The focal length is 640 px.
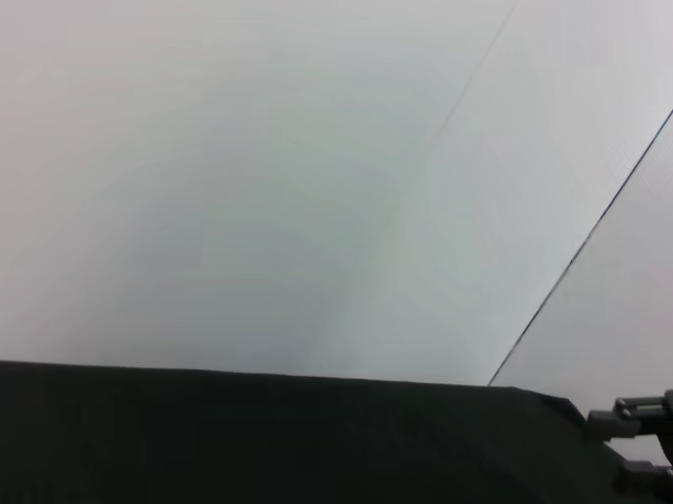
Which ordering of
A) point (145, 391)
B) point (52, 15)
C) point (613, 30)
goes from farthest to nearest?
point (613, 30) > point (145, 391) > point (52, 15)

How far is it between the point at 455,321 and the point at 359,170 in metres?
0.301

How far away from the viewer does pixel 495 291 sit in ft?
2.685

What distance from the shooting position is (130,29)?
16.15 inches

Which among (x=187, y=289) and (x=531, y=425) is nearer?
(x=187, y=289)

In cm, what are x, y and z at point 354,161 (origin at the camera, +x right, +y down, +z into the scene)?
(2.2, -8.4, 57.0)

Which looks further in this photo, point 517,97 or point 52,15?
point 517,97

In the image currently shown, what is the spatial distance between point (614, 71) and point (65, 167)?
23.18 inches

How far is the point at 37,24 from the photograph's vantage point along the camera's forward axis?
0.380 m

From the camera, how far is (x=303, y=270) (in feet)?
1.975

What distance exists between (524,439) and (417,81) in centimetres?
39.8

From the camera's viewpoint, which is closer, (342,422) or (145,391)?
(145,391)

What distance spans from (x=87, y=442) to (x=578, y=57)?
0.586 meters

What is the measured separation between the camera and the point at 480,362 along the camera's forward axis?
0.889 m

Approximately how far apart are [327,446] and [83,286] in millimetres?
225

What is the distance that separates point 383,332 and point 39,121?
43.2 centimetres

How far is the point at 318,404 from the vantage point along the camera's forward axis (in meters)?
0.565

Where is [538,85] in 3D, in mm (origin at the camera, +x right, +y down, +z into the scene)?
(213, -174, 658)

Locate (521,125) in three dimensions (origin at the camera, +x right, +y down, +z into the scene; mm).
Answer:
(201, -137, 676)

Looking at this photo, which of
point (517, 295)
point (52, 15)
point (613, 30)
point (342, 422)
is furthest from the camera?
point (517, 295)

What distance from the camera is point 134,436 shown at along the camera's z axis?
418 millimetres

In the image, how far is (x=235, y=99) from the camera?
47.6 cm

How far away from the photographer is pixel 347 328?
682mm
